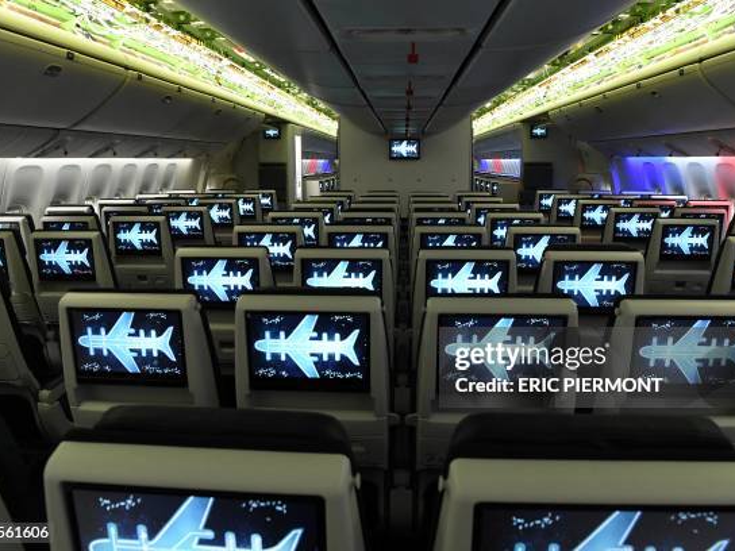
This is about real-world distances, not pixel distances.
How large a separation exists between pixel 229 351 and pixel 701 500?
447cm

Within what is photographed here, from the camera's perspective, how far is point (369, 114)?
1350 centimetres

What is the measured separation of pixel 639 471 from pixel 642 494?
5 centimetres

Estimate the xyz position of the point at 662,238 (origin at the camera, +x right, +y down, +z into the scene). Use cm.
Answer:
(344, -43, 765)

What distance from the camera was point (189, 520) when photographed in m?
1.38

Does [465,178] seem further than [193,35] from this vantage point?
Yes

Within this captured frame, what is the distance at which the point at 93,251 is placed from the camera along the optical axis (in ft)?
21.5

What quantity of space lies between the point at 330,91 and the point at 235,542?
8907mm

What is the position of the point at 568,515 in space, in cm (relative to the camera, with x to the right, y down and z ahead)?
(39, 47, 128)

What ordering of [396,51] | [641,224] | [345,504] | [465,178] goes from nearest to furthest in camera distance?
[345,504] < [396,51] < [641,224] < [465,178]

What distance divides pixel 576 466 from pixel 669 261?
23.5 ft

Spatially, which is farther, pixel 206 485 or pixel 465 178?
pixel 465 178

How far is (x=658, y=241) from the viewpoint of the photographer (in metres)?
7.62

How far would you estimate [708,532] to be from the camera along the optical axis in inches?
50.9

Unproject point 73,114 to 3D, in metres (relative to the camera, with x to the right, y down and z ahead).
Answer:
(-4.79, -2.63, 10.69)

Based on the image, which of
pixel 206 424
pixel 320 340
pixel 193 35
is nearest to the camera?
pixel 206 424

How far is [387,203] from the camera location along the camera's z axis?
45.2 ft

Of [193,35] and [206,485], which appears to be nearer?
[206,485]

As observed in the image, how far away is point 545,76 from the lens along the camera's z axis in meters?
18.8

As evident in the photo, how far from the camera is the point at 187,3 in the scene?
13.8 feet

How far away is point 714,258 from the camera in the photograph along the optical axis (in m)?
7.74

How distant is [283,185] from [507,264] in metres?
22.8

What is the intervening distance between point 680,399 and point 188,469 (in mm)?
2857
